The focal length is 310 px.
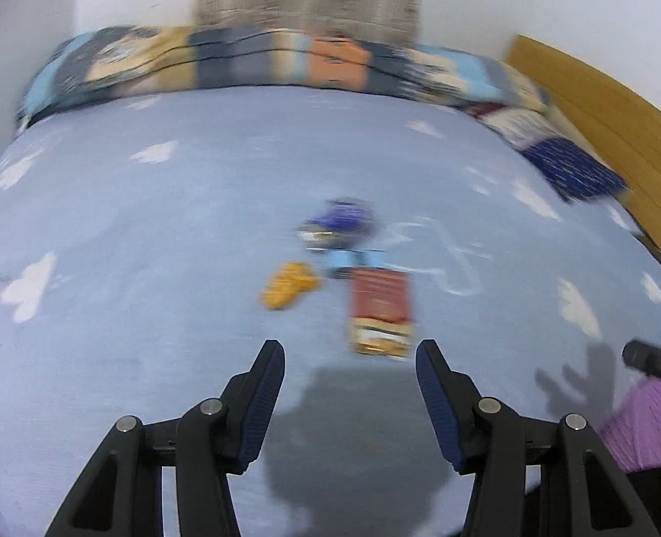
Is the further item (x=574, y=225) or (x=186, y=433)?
(x=574, y=225)

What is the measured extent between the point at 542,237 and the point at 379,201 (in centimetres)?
29.4

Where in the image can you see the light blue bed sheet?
[154,245]

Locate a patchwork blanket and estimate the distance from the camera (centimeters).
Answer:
(273, 62), 64.2 centimeters

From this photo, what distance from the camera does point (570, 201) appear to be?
22.27 inches

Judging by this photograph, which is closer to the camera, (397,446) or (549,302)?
(397,446)

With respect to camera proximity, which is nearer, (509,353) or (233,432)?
(233,432)

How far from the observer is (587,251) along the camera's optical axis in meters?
0.425

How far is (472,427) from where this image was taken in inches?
2.41

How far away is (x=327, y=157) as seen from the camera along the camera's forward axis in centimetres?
45.2

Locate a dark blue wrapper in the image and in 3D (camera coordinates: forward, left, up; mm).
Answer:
[340, 220], at (310, -10, 49)

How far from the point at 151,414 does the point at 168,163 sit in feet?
1.150

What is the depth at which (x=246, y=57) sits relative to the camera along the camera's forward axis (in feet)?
2.040

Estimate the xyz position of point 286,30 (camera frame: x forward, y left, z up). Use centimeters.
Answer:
(62.3, 12.8, 63.1)

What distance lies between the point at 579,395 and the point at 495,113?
894mm

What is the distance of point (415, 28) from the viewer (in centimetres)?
77.7

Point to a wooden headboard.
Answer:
(639, 146)

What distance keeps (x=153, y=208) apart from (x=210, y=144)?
0.567ft

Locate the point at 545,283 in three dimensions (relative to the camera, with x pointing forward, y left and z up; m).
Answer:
(0.340, -0.292, -0.021)

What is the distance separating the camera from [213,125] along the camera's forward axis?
486 mm

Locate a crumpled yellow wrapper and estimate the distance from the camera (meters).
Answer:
(290, 285), 0.262 meters

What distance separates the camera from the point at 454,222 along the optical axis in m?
0.391

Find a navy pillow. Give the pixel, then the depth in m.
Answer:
(575, 171), 0.583 m
